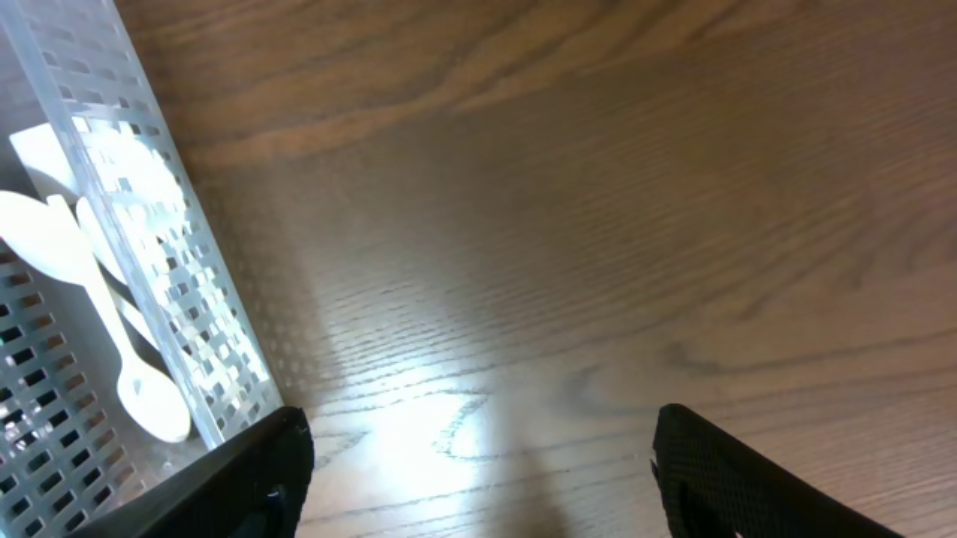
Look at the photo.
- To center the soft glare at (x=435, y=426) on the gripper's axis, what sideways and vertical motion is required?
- 1.1 in left, then 6.5 in down
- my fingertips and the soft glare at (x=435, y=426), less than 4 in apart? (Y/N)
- N
